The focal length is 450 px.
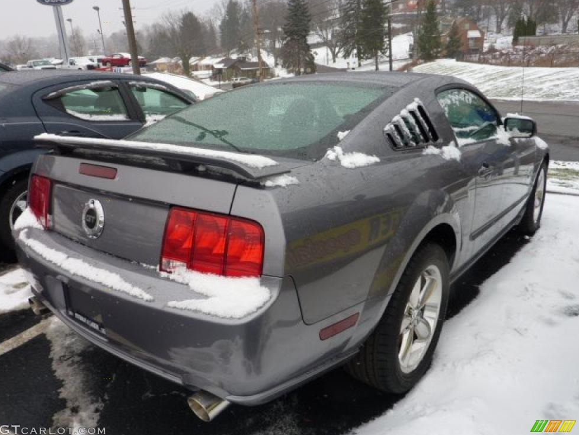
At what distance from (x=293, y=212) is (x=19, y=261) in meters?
1.54

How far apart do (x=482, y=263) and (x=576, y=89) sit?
24.0 meters

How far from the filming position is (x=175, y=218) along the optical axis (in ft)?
5.26

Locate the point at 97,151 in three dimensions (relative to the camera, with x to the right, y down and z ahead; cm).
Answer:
(-81, -28, 191)

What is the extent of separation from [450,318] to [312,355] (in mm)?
1572

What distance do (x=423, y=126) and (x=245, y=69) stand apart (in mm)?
76062

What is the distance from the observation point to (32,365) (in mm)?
2463

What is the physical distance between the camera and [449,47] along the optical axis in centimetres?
6225

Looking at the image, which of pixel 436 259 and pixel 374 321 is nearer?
pixel 374 321

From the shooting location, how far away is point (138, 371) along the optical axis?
2.40m

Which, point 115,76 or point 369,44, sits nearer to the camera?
point 115,76

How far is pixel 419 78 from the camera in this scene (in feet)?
8.79

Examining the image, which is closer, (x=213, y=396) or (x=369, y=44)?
(x=213, y=396)

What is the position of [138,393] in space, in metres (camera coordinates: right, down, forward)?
(-0.75, 0.87, 2.23)

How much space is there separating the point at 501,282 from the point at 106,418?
2.75 m

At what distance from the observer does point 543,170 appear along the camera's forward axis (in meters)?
4.37

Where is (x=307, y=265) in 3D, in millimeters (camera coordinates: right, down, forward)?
(63, 165, 1550)

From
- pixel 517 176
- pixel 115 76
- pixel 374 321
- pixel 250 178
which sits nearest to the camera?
pixel 250 178

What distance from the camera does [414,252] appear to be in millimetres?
2123

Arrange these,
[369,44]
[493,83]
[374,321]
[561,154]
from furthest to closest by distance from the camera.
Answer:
[369,44]
[493,83]
[561,154]
[374,321]

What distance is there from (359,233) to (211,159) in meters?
0.63

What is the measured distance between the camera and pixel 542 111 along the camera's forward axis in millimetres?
17011

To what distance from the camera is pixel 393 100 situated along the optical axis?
2.28m
